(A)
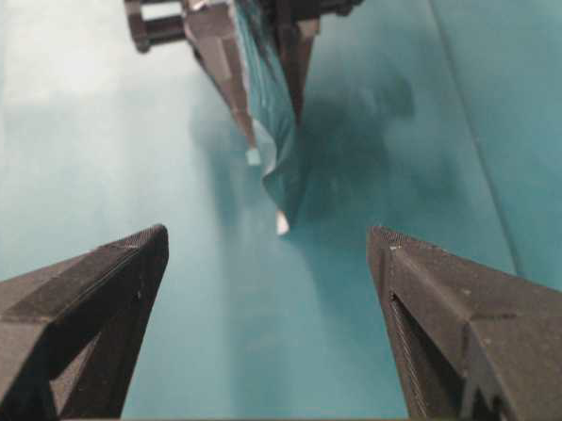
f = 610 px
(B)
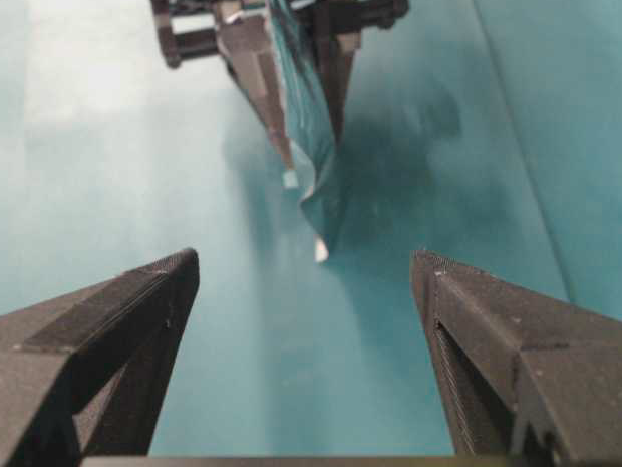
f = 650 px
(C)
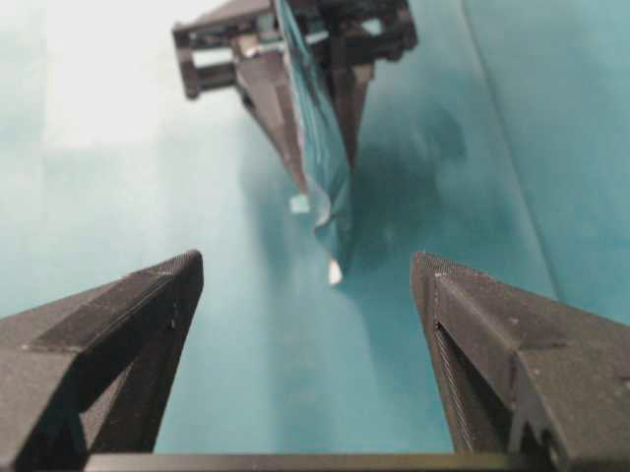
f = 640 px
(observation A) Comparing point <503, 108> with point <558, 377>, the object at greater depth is point <503, 108>.
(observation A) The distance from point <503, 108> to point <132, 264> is 36.4cm.
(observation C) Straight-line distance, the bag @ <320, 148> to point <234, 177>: 20.3cm.
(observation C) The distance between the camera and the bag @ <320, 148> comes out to 25.5cm.
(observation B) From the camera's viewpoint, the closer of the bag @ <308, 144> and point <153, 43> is the bag @ <308, 144>.
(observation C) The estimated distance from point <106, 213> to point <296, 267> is 14.1cm.
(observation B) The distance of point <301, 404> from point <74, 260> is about 17.3cm.
